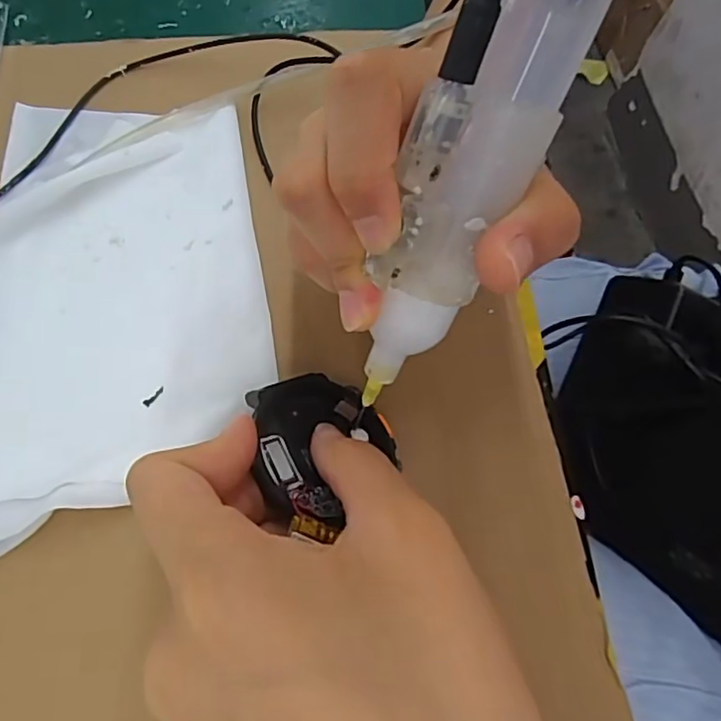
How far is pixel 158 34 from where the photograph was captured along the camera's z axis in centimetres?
28.5

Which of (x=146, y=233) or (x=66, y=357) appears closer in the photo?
(x=66, y=357)

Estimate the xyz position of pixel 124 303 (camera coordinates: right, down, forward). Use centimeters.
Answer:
(-9.6, -2.3, 21.8)

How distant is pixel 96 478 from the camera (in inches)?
7.33

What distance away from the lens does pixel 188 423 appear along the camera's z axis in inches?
7.91

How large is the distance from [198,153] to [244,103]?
0.036 meters

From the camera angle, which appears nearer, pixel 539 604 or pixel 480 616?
pixel 480 616

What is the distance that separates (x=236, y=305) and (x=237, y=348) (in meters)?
0.019

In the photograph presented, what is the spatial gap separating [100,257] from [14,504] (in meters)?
0.099

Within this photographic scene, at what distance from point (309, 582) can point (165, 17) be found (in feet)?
1.017

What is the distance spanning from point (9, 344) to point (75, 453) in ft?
0.171

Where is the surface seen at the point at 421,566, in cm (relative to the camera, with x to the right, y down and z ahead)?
(1.1, 4.4, 14.3)

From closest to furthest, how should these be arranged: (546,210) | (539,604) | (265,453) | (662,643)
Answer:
(546,210), (265,453), (539,604), (662,643)

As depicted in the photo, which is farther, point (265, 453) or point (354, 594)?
point (265, 453)

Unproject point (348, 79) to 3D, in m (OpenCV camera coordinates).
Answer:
(-0.003, -0.065, 0.125)

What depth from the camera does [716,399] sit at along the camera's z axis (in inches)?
12.94

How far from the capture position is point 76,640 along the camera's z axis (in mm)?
181

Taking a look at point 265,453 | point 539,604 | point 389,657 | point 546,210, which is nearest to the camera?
point 389,657

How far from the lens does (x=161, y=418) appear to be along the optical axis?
0.202m

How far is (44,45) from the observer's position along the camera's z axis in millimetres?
272

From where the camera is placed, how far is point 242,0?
306mm

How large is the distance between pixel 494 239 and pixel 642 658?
0.747 ft

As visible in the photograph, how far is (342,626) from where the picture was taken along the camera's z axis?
0.130 m
